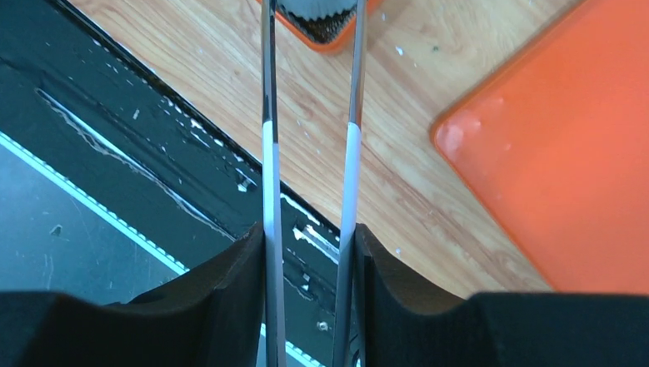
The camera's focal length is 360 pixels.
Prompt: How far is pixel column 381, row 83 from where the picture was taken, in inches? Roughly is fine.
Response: 11

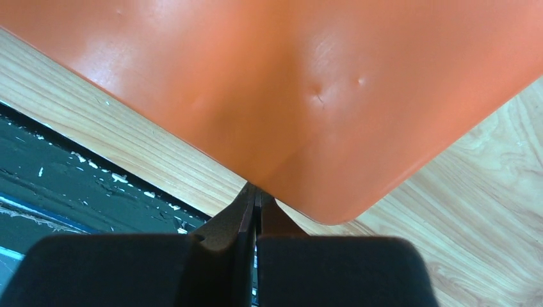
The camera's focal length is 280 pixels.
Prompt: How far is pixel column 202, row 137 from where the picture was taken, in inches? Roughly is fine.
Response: 4

